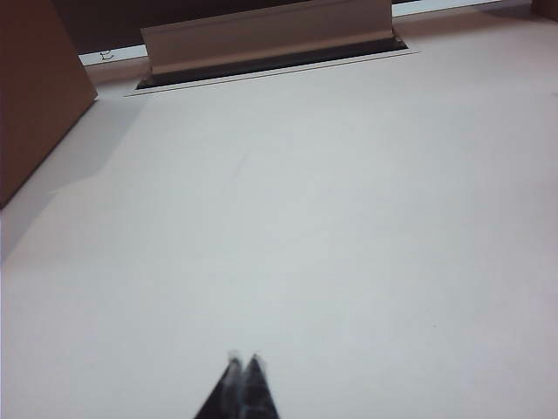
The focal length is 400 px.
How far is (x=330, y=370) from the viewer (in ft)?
0.678

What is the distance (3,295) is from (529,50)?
59.1 centimetres

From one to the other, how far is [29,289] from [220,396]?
10.40 inches

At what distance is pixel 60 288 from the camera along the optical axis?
280 millimetres

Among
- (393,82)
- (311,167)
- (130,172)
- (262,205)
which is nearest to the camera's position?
(262,205)

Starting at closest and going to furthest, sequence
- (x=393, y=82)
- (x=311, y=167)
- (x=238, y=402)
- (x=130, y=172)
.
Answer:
(x=238, y=402) < (x=311, y=167) < (x=130, y=172) < (x=393, y=82)

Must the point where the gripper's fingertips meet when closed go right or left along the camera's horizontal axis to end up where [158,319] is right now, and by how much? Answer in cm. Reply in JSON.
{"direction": "left", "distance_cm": 6.9}

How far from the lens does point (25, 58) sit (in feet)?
1.359

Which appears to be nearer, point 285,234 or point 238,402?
point 238,402

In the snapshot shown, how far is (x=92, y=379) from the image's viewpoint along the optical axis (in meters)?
0.222

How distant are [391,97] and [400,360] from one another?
0.309m

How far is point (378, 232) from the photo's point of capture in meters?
0.278

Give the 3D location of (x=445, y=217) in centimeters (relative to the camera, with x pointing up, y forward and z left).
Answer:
(-0.7, 28.0, -11.4)

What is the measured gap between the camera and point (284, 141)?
1.287 ft

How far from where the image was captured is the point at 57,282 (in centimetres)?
28.5

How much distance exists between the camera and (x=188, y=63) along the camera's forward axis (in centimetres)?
61.0

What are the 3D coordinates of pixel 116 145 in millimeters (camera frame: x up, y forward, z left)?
(69, 437, 184)

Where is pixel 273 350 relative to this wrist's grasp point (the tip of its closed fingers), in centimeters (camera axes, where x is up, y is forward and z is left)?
(-4.1, 12.4, -0.3)

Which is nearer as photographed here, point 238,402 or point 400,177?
point 238,402

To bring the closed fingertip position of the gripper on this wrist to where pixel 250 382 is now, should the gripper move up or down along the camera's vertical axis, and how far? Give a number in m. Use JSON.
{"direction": "down", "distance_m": 0.054}

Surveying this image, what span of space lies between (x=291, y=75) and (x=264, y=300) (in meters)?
0.361

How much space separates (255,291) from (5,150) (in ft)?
0.967

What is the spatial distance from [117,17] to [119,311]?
20.79 inches

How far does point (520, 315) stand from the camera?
21.5cm

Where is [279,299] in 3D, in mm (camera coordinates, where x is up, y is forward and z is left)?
(-57, 246, 3)

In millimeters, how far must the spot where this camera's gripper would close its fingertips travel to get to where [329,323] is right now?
140

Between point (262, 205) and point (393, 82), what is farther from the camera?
point (393, 82)
